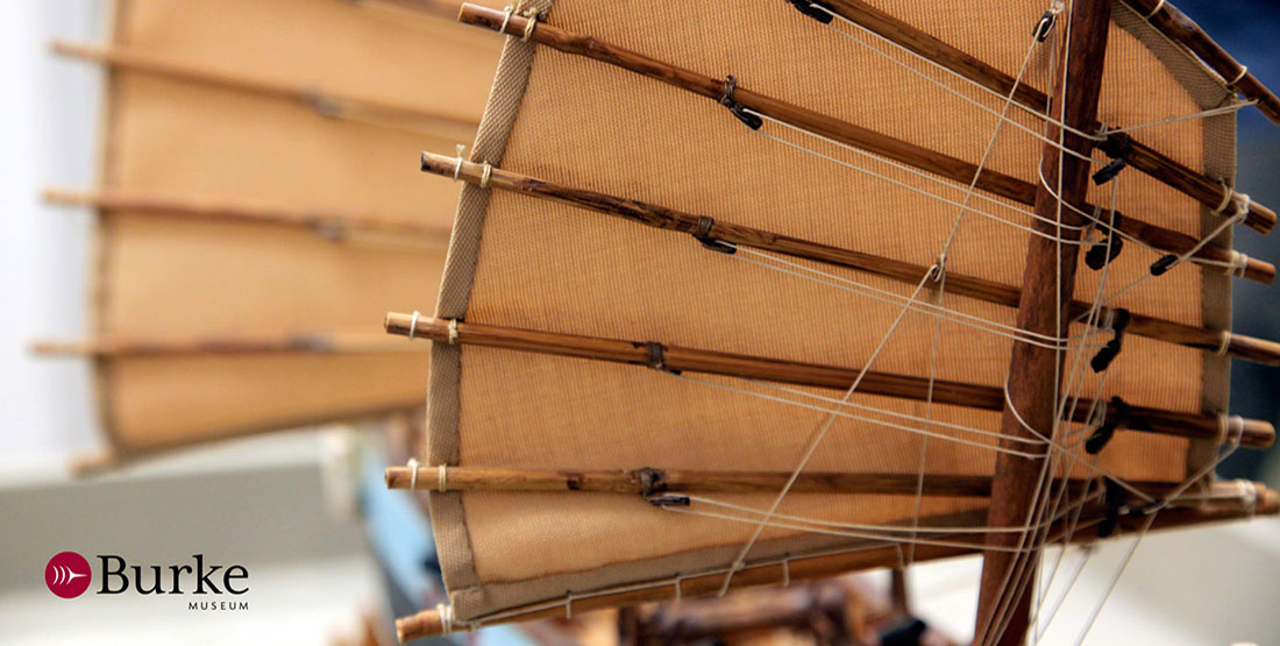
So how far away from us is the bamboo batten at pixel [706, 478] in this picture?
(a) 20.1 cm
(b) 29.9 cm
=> b
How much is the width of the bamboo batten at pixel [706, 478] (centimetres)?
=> 0.5 cm.
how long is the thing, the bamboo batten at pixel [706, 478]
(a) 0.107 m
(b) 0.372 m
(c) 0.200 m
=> c
